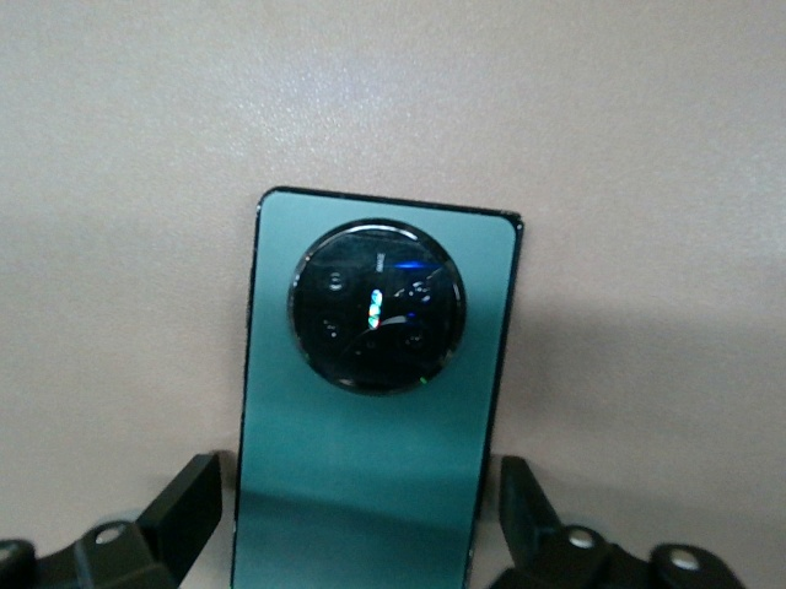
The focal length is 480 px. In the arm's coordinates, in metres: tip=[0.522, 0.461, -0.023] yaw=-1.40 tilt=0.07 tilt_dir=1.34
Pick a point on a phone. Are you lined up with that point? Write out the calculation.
Phone: pixel (381, 297)
Going straight down, the gripper lands at: (364, 469)
Offset right in the picture: about 0.010 m
Offset up in the picture: about 0.062 m
Picture right, in the arm's axes = (cos(yaw), sin(yaw)) = (cos(-1.40), sin(-1.40)) = (0.170, -0.985)
Picture up, in the arm's axes = (-sin(yaw), cos(yaw)) = (0.985, 0.170)
Move = offset right * picture right + offset up * picture up = 0.010 * (0.170, -0.985) + 0.062 * (0.985, 0.170) = (0.063, 0.001) m
Goal = tip + move = (0.522, 0.461) + (0.063, 0.001) = (0.585, 0.462) m
Distance to move = sqrt(0.063^2 + 0.001^2) = 0.063 m
Lined up (within 0.02 m)? 0.063 >= 0.02, so no
